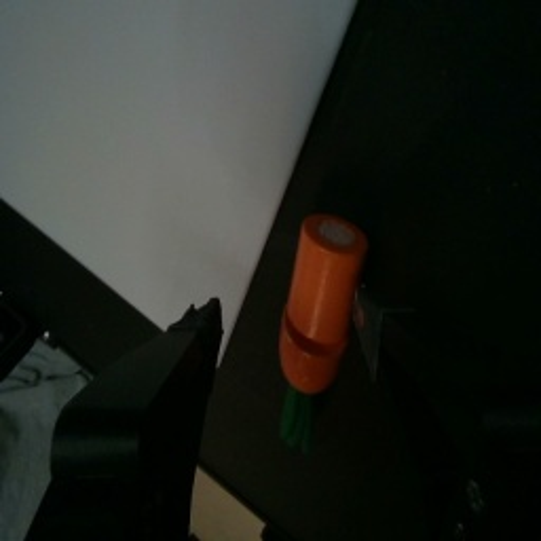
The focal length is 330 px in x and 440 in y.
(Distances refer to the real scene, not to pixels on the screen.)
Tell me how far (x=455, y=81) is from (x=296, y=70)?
0.216ft

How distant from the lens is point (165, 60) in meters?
0.170

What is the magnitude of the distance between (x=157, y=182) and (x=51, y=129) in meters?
0.082

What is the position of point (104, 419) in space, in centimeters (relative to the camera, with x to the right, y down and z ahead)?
(-3.6, 2.5, 7.2)

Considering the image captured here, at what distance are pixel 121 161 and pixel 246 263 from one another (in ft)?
0.294

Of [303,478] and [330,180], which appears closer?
[330,180]

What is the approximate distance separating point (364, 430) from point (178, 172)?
0.526 ft

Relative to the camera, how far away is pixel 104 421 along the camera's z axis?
0.072 metres

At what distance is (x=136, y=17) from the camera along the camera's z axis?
16.8 centimetres

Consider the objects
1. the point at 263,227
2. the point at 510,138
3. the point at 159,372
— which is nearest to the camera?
the point at 159,372

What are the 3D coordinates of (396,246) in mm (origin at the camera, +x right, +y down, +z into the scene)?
(60, -8, 160)

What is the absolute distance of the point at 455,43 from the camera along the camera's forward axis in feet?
0.418

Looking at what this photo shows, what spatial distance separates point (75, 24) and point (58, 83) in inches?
1.25

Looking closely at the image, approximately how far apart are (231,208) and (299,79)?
62 millimetres

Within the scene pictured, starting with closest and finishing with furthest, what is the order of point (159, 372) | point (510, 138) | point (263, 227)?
1. point (159, 372)
2. point (510, 138)
3. point (263, 227)

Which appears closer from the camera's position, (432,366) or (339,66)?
(432,366)

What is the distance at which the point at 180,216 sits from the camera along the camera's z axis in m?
0.198

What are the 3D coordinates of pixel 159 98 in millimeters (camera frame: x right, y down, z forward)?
(-61, -69, 178)

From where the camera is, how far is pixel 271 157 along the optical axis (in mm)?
167

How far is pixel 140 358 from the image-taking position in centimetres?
9.5

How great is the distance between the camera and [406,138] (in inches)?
5.67

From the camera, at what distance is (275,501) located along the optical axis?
0.258 m
